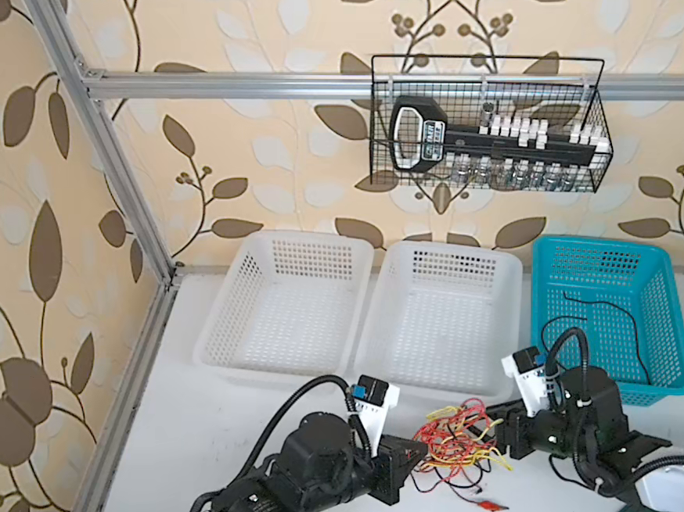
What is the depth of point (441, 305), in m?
1.16
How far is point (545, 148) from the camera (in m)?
0.83
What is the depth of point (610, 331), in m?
1.12
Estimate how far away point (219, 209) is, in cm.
114.0
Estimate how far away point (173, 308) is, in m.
1.18
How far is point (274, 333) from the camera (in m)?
1.12
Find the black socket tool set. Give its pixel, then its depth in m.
(423, 137), 0.855 m
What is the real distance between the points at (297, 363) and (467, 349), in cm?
32.2
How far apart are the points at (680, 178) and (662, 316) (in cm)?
26.7
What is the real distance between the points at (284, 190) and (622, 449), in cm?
76.3
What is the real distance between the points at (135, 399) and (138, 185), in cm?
40.9
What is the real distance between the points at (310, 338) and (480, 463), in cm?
49.2
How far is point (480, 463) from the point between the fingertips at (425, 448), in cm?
7.6
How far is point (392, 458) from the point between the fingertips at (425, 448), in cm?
11.2
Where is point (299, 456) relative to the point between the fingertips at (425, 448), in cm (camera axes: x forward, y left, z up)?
-18.9, 13.3, 3.1
